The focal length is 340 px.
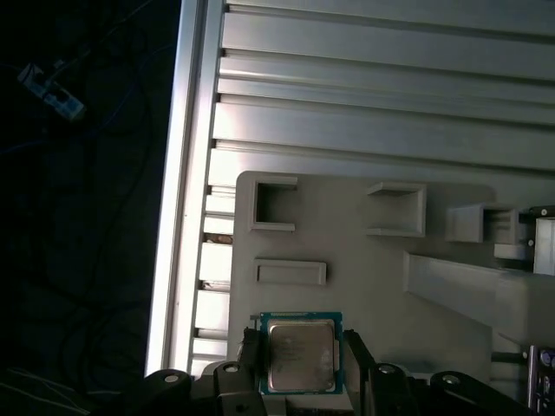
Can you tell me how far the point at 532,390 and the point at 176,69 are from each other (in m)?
0.395

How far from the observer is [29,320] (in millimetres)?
1107

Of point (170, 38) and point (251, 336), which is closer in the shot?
point (251, 336)

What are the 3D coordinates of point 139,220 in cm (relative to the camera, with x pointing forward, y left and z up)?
(112.1, 45.3, -2.6)

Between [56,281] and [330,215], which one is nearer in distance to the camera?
[330,215]

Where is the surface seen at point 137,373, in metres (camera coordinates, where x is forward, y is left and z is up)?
(1.112, 0.458, -0.528)

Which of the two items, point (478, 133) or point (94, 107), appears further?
point (94, 107)

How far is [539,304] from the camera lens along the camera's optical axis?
14.3cm

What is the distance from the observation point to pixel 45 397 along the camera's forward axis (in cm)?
110.9

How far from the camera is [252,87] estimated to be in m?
0.294

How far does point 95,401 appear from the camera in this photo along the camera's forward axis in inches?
43.85

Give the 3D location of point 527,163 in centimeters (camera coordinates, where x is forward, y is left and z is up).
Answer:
(29.5, -21.8, 4.3)

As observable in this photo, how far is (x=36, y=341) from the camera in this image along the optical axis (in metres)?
1.110

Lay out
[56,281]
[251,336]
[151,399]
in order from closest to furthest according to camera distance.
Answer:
[151,399]
[251,336]
[56,281]

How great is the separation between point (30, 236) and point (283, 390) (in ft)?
4.088

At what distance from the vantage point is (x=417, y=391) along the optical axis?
0.356 feet

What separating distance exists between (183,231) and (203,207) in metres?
0.027

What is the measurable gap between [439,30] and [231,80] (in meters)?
0.187

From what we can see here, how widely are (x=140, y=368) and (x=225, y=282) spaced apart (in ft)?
3.352

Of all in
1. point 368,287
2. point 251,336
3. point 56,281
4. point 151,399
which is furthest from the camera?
point 56,281

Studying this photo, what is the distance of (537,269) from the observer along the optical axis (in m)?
0.282

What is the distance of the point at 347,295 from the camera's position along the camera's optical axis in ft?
0.922

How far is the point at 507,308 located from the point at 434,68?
0.226m
